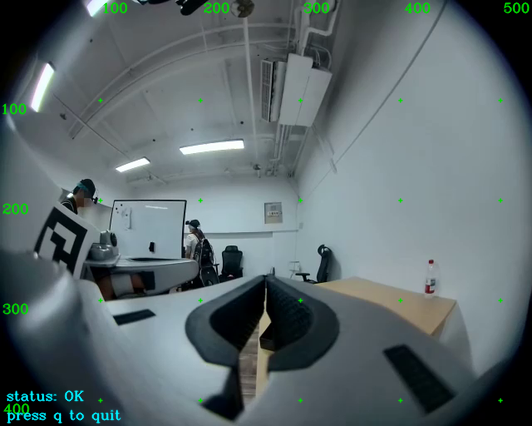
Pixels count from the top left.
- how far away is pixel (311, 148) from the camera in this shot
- 2.35 m from the camera.
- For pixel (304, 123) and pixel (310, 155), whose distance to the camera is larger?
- Looks like pixel (310, 155).
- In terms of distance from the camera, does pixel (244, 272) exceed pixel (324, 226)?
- yes
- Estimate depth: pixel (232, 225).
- The depth is 3.32 m.
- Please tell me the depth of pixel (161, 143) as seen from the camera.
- It's 2.32 m away.
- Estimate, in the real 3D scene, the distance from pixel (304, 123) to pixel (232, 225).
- It's about 2.88 m.
